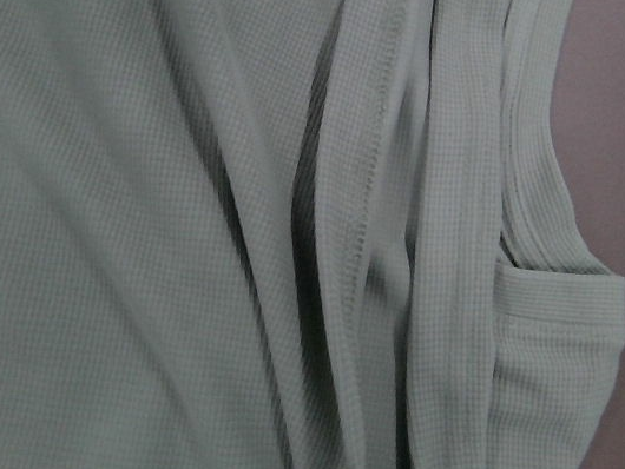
Operator: 30 cm — is pixel (612, 266) closer than that to the camera?
Robot: yes
Operator: From this vantage point, how far off is pixel (224, 374) (cm)? Number only.
Robot: 18
Operator: Which has more distance from the camera: pixel (322, 443) or pixel (586, 189)?
Robot: pixel (586, 189)
Operator: I'd like the distance from the camera to pixel (440, 136). Use cm. Number only.
Robot: 19
Operator: Please verify whether the lens is less than 30 cm from pixel (277, 301).
Robot: yes
Operator: What distance is pixel (576, 255) from the camera at (cm)? Number only.
Robot: 20
